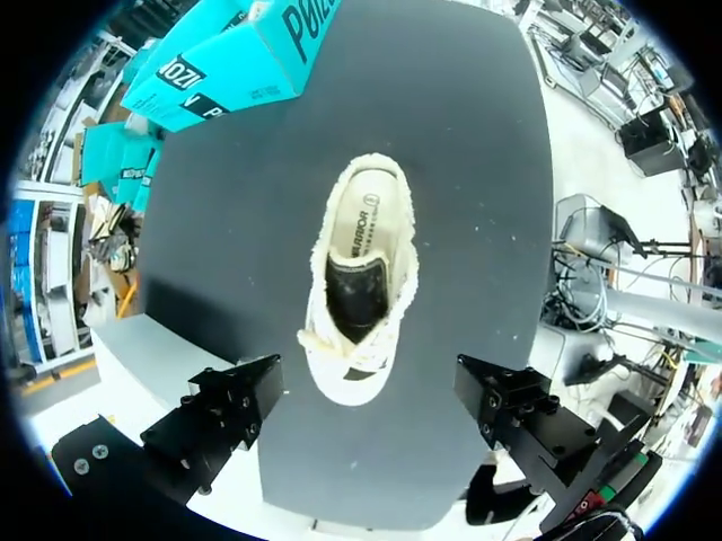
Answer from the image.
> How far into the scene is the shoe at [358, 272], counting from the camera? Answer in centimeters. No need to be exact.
19 centimeters
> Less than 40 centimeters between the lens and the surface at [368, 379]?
Yes
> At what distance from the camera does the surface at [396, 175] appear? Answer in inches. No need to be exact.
8 inches
